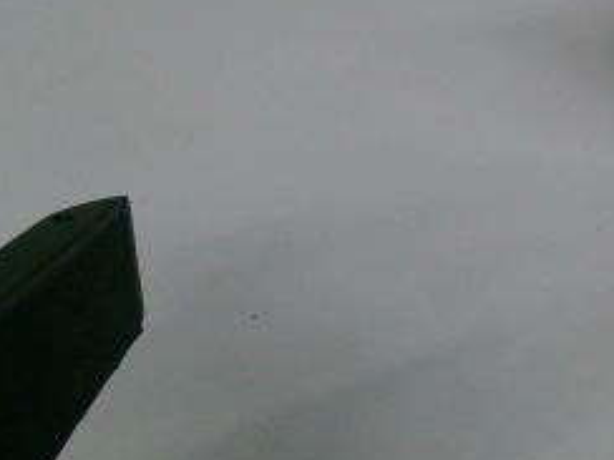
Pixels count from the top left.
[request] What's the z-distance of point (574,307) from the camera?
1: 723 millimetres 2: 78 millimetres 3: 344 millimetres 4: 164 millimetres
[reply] 4
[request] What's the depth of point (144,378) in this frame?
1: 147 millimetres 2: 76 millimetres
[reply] 1
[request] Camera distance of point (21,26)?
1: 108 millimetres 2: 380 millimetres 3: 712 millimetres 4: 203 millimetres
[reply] 4
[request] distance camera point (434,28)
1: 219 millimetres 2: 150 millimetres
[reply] 1
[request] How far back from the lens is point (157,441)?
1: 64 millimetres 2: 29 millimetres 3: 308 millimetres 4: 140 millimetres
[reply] 4
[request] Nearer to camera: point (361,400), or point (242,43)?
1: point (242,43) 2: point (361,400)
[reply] 2
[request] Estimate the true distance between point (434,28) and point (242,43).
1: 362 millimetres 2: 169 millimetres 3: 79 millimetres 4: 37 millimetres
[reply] 3
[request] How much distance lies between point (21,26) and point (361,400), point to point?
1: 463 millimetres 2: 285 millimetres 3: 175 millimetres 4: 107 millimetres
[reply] 3
